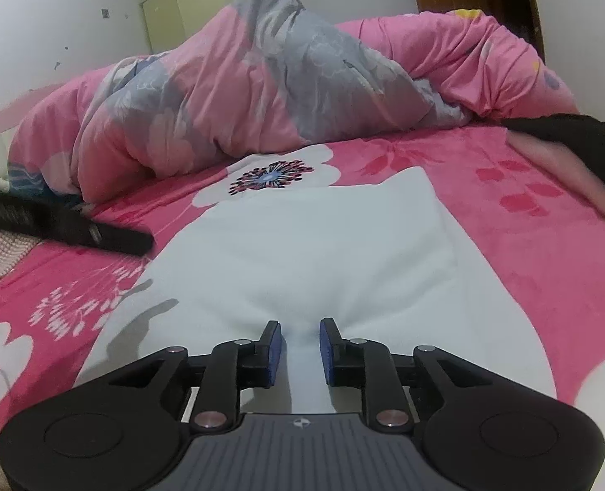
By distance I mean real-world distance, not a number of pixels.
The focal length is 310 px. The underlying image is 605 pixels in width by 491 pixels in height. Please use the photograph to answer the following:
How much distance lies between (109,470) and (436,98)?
0.686 m

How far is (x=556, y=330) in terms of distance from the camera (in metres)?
0.132

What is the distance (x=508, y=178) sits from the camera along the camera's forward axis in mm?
331

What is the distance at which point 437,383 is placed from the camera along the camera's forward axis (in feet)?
0.216

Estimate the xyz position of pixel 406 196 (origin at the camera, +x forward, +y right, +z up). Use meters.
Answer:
(0.248, 0.086, 0.041)

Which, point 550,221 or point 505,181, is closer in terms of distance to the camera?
point 550,221

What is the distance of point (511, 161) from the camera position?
0.375 metres

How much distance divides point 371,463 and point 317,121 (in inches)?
21.98

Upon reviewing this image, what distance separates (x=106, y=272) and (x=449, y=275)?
353 mm

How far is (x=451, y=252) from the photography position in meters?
0.180

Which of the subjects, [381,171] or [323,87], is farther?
[323,87]

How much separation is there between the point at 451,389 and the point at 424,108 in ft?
1.895

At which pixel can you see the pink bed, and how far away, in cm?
[534, 240], 20.9 cm

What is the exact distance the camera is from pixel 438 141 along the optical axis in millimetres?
490

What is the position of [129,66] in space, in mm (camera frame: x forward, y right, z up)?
(505, -362, 379)

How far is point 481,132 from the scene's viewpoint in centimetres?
49.8

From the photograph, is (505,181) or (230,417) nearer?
(230,417)

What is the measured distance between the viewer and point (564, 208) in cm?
24.2

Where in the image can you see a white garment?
[305,253]
